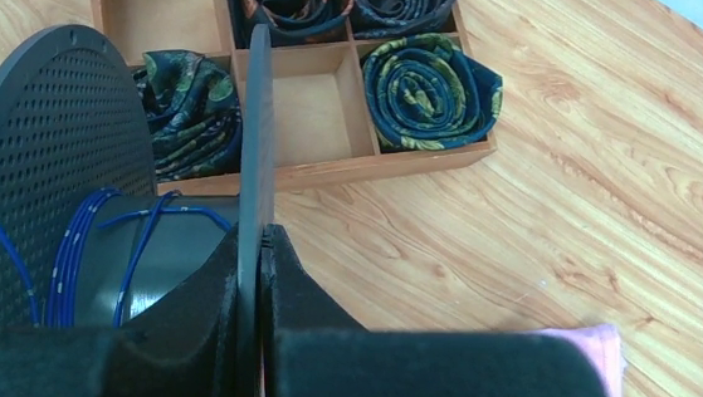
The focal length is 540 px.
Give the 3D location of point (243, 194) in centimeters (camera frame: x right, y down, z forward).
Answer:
(-2.3, -0.1, 11.0)

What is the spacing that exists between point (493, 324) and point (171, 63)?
0.950 ft

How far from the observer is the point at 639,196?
0.471 m

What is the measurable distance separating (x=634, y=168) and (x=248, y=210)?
1.459 feet

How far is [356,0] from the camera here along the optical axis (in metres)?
0.362

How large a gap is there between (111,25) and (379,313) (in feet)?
0.940

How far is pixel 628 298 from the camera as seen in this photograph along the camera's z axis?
0.447 m

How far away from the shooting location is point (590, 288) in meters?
0.440

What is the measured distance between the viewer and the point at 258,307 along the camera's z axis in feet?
0.310

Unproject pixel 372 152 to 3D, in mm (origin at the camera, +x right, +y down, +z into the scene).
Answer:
(13, -31, 368)

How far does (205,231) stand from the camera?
165 millimetres

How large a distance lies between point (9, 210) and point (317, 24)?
11.10 inches

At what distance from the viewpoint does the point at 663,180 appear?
1.576ft

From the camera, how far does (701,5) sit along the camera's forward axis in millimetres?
514

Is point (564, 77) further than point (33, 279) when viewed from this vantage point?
Yes

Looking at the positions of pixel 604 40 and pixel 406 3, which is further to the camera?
pixel 604 40

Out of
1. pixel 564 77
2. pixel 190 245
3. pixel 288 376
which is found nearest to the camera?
pixel 288 376

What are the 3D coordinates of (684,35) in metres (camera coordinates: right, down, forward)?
(0.300, -0.149, 0.523)

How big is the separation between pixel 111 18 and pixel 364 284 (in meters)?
0.271

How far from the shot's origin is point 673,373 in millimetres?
444

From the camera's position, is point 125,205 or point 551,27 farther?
point 551,27

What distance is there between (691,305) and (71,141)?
0.473 m

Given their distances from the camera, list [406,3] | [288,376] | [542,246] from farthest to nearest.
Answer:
[542,246]
[406,3]
[288,376]
